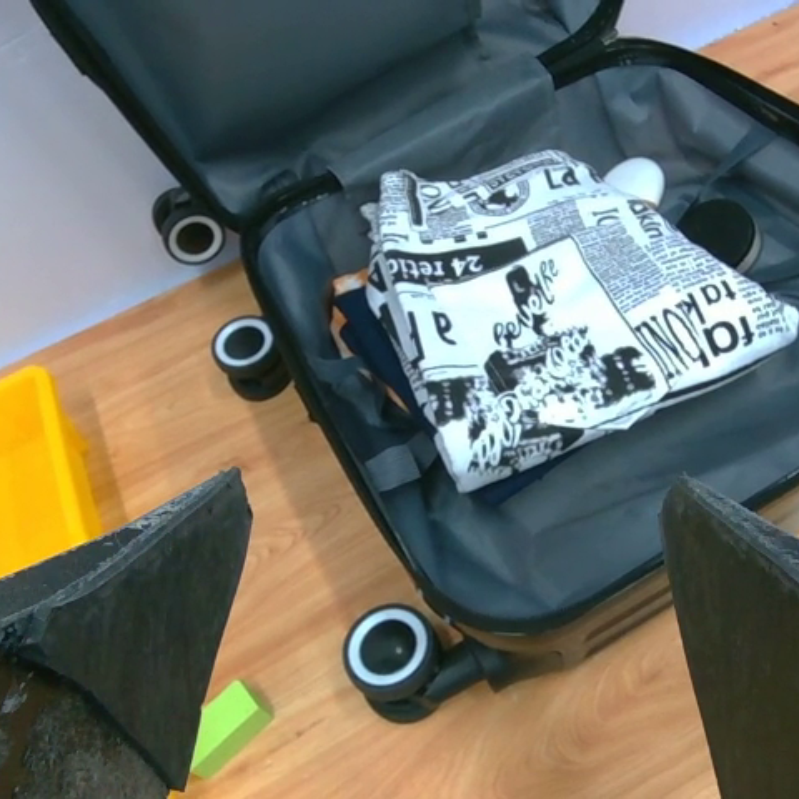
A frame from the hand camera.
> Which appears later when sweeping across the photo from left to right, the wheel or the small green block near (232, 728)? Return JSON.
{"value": "the wheel"}
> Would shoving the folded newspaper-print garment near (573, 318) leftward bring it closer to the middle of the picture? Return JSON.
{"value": "yes"}
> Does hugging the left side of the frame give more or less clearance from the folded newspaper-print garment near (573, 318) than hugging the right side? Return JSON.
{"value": "more"}
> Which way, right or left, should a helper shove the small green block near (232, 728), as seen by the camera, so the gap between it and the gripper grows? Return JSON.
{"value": "left"}
